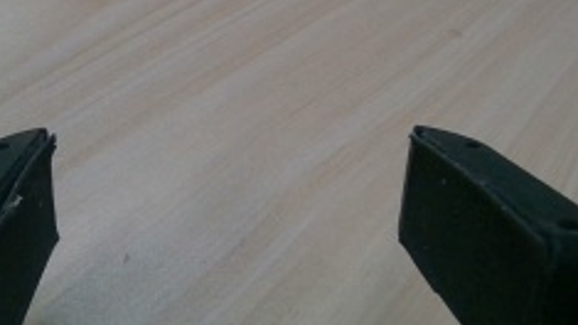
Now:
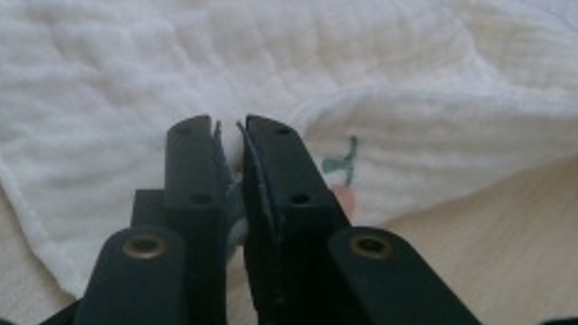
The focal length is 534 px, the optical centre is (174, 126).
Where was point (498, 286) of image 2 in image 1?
[328, 198]
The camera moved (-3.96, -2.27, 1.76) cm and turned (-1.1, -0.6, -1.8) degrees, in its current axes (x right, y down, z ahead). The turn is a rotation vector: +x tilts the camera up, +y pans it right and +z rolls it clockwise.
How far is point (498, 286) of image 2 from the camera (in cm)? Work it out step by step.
Match in image 1: (328, 198)
Lens distortion: small
With the camera's turn undone = (328, 198) rotated by (1.1, 0.6, 1.8) degrees = (332, 193)
Shift in x = 332 − 498 = -166 px
Pixels from centre = 332 − 174 = 158 px
Depth = (focal length × move right − pixels from centre × move ahead) ÷ shift = (534 × (-3.96) − 158 × 1.76) ÷ (-166) = (-2114.64 − 278.08) ÷ (-166) = -2392.72 ÷ (-166) = 14.4 cm
